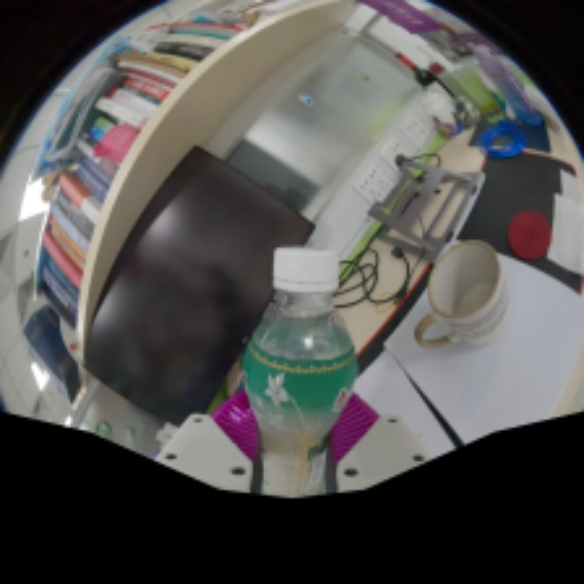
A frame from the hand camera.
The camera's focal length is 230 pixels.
Question: whats closer to the camera the spot at pixel (439, 436) or the spot at pixel (217, 134)
Answer: The spot at pixel (439, 436).

Question: Identify whichever of the spot at pixel (139, 295) and the spot at pixel (267, 183) lies farther from the camera.
Answer: The spot at pixel (267, 183).

Question: depth of the spot at pixel (371, 290)
Answer: 44.4 centimeters.

Question: please estimate depth for the spot at pixel (196, 136)
Answer: 34.7 centimeters.

Question: I want to know how far the spot at pixel (139, 413) is from the camera.
Answer: 37.7 centimeters.

Question: need distance the spot at pixel (139, 413) to the spot at pixel (267, 183)
Answer: 61.9 centimeters.

